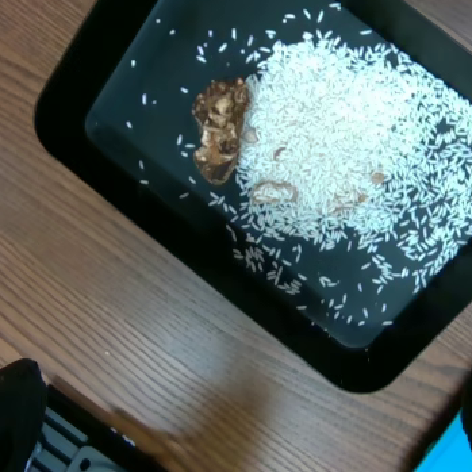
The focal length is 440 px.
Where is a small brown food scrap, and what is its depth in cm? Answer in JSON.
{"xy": [222, 100], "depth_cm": 25.4}
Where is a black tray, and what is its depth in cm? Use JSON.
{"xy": [360, 357], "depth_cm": 28.9}
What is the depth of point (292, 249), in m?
0.289
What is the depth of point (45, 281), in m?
0.328
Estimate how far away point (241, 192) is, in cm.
28.7
